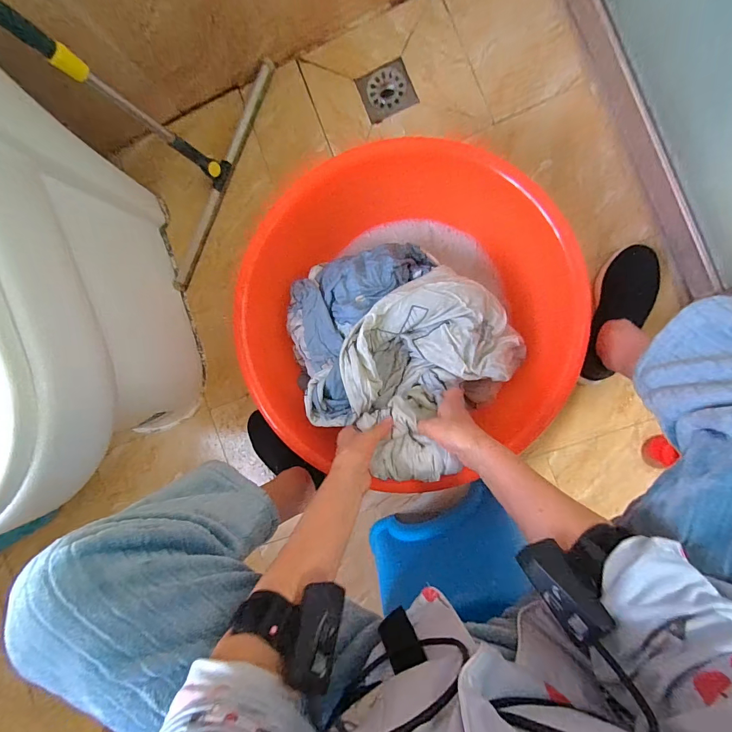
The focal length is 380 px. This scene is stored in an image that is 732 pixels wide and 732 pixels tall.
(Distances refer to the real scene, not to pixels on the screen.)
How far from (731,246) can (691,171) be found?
13.2cm

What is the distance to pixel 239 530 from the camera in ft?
1.548

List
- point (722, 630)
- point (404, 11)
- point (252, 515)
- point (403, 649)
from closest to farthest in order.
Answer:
point (722, 630)
point (403, 649)
point (252, 515)
point (404, 11)

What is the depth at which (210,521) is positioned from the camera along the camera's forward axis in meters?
0.436

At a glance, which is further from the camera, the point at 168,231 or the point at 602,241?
the point at 168,231

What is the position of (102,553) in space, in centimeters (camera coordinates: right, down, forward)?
(-22.9, 16.3, 33.2)

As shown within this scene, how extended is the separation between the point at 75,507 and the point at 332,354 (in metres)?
0.725

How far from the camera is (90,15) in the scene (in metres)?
0.606

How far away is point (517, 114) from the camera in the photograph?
0.698 meters

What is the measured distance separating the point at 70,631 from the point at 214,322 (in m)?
0.605

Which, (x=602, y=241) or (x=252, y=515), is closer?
(x=252, y=515)

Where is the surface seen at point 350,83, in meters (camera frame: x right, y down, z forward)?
(-0.032, -0.568, 0.767)

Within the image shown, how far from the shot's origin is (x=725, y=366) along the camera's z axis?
35.0cm

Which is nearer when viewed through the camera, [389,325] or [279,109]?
[389,325]

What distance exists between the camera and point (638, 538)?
0.296 m

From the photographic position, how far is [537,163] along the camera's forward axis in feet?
2.283

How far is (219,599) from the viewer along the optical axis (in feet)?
1.173

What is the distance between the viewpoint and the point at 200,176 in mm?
821

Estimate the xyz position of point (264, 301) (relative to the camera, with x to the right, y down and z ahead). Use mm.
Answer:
(-173, -110, 654)

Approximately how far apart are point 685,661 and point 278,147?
0.917 meters

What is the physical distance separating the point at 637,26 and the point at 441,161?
1.146 ft

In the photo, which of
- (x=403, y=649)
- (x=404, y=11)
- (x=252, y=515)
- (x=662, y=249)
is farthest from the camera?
(x=404, y=11)

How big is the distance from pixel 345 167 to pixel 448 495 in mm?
595
